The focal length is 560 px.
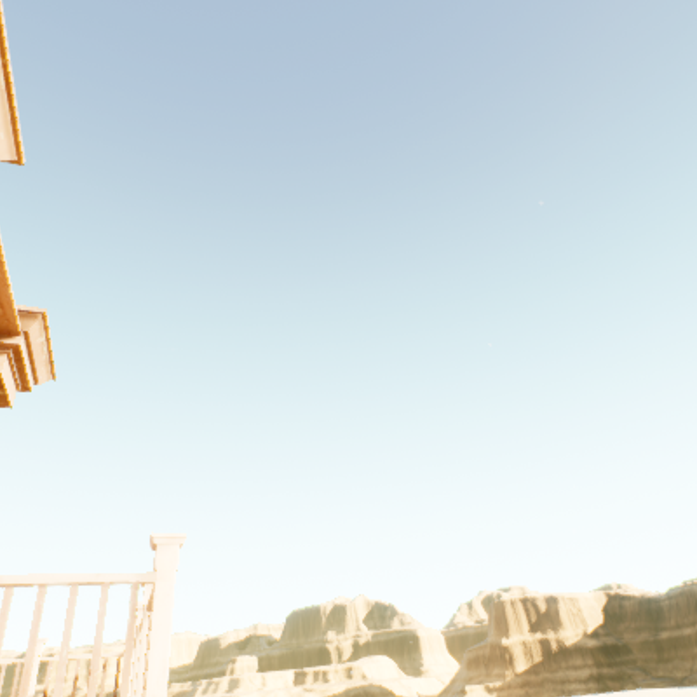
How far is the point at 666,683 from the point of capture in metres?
74.5

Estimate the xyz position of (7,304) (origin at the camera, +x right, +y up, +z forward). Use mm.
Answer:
(-3640, 451, 6016)

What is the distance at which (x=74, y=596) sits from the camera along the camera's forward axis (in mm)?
2482

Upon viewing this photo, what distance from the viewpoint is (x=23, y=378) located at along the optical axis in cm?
712

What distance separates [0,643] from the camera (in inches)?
90.6

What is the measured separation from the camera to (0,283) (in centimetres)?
573

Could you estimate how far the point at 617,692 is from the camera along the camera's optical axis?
70.4 meters

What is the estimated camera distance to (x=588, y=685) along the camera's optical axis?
77.4 meters

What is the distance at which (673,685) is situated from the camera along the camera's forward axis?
73652 millimetres

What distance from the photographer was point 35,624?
238 cm
